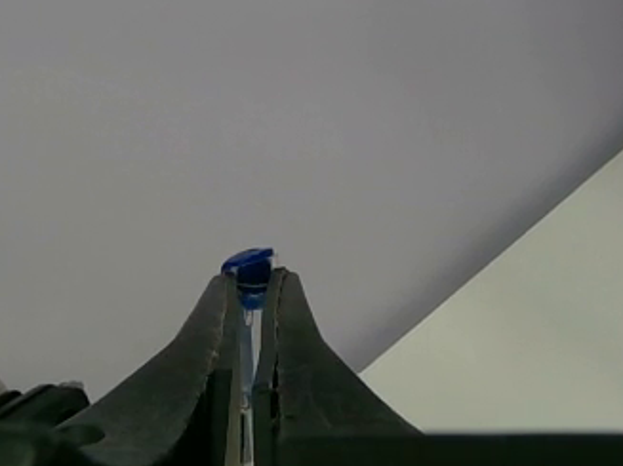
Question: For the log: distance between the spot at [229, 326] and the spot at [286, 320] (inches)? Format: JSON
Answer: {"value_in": 0.3}

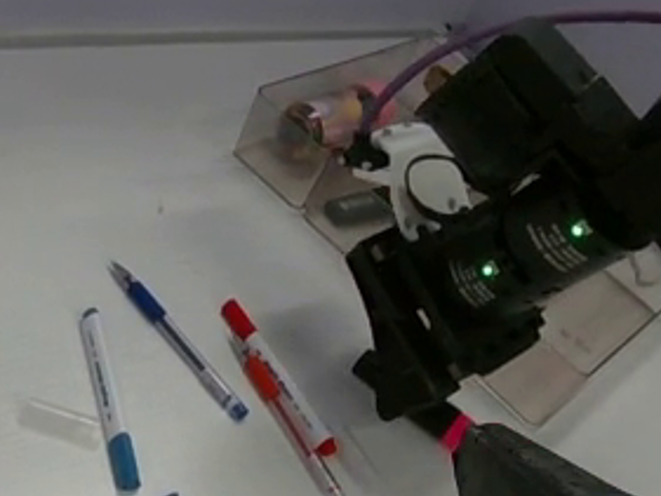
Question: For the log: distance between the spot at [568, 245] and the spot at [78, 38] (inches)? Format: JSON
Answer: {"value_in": 19.2}

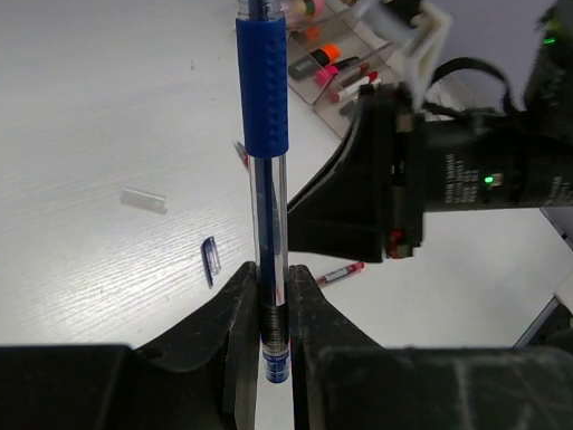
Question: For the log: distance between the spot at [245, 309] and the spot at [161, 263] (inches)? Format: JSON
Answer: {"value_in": 12.5}

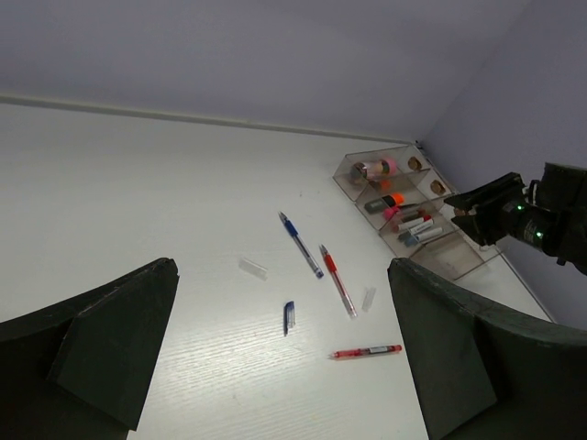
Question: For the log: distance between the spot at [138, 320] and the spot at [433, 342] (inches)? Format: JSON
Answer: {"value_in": 3.6}

